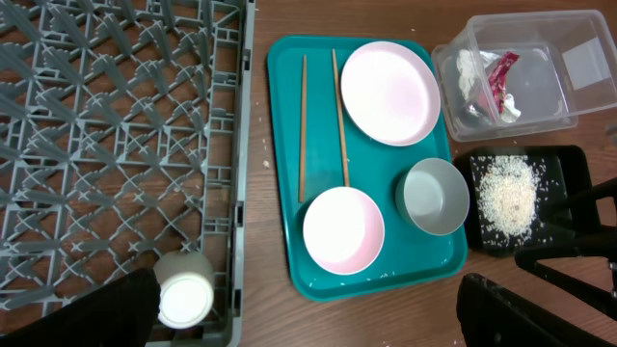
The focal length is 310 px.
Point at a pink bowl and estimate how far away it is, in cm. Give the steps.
Pixel: (343, 220)
Edge pixels: (343, 187), (343, 274)
Size in the image = 274 - 187 = 87 px
True size ~ 11.9 cm
Distance = focal length * true size / size in the image = 310 * 11.9 / 87 = 42.4 cm
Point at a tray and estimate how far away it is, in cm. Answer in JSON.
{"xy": [420, 256], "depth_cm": 50.9}
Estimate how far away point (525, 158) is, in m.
0.600
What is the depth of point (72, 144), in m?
0.391
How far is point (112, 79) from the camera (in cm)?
39.2
